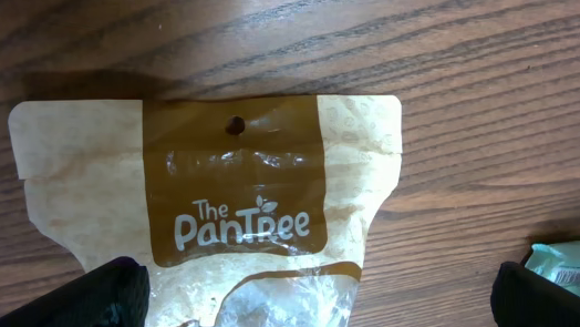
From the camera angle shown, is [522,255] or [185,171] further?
[522,255]

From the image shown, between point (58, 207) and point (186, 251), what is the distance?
0.164ft

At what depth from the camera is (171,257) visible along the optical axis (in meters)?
0.142

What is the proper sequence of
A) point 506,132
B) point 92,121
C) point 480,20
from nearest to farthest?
1. point 92,121
2. point 480,20
3. point 506,132

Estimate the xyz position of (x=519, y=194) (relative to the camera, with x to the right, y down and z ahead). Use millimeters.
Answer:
(139, 19, 208)

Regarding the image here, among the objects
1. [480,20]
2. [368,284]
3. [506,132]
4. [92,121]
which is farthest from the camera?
[368,284]

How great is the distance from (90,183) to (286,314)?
101mm

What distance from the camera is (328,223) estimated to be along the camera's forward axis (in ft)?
0.504

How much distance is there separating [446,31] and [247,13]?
0.089m

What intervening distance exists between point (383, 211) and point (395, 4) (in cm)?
10.5

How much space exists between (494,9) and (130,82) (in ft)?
0.526

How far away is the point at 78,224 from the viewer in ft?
0.462

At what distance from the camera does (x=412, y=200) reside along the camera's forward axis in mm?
195

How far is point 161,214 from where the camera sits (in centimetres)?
13.8

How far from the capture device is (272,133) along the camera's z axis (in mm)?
146

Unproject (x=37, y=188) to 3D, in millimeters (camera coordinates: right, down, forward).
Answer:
(-94, 9, 140)

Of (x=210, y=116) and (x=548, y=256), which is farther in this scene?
(x=548, y=256)

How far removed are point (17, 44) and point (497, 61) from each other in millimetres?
201

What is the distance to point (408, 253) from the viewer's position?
0.213m

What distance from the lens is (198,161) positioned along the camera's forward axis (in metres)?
0.138

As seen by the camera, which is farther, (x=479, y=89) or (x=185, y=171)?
(x=479, y=89)

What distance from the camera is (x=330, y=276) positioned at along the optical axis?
16.3 centimetres

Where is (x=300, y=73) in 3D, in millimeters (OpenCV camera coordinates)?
(5, -38, 154)
